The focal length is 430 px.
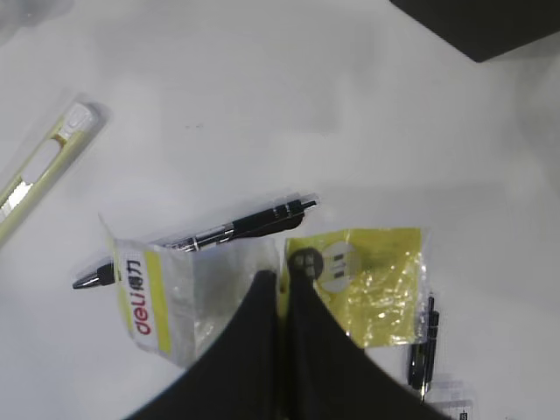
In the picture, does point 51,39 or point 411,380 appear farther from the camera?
point 411,380

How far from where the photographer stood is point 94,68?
252mm

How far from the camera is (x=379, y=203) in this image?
10.77 inches

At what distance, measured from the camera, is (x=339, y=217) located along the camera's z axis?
27.2 centimetres

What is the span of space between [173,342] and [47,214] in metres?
0.159

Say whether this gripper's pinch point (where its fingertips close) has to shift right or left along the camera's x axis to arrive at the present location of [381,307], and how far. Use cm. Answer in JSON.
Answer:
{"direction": "right", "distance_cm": 3.1}

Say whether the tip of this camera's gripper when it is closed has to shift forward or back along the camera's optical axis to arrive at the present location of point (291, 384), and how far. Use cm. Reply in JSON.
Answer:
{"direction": "back", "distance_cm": 2.9}

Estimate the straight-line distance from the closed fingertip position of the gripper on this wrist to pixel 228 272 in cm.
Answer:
2.0

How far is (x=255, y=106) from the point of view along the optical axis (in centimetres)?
26.2

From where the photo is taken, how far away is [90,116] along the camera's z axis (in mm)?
243

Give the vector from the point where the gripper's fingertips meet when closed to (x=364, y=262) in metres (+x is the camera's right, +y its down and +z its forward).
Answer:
(0.026, -0.005, 0.006)

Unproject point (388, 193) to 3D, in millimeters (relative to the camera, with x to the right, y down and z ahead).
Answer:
(69, 0, 274)

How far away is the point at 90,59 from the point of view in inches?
9.90

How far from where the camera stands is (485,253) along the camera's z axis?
0.926 feet

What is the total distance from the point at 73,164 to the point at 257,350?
21.7 centimetres

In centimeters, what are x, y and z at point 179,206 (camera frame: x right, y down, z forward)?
(-6.2, 0.8, 26.2)

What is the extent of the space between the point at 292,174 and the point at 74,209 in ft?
0.432

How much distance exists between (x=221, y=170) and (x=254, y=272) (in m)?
0.137

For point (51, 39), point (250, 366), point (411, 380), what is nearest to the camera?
point (250, 366)

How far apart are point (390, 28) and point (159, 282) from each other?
0.213m

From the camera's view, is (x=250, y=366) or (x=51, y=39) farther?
(x=51, y=39)

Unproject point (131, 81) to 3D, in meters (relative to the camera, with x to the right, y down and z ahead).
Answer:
(-0.088, -0.066, 0.254)

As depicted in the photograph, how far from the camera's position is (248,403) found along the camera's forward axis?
0.203 ft

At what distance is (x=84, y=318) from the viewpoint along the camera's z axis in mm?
261

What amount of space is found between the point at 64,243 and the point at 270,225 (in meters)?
0.123

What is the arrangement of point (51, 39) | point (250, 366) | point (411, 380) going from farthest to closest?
point (411, 380)
point (51, 39)
point (250, 366)
